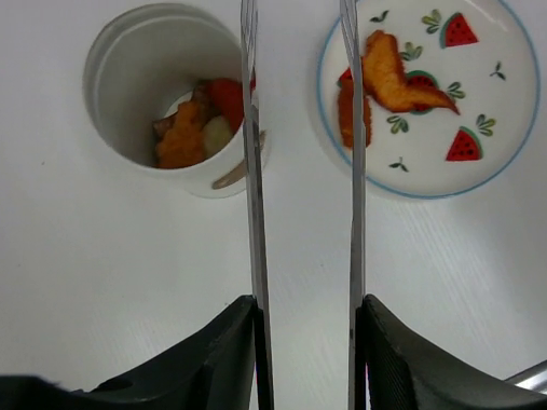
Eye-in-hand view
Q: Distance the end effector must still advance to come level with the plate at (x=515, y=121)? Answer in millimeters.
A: 269 mm
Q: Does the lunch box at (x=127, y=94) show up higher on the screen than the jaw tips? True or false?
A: true
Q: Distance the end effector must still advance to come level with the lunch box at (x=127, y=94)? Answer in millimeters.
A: 195 mm
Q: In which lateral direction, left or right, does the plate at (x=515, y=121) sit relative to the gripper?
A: right
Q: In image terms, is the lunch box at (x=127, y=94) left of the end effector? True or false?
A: true
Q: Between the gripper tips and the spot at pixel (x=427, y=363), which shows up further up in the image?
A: the gripper tips
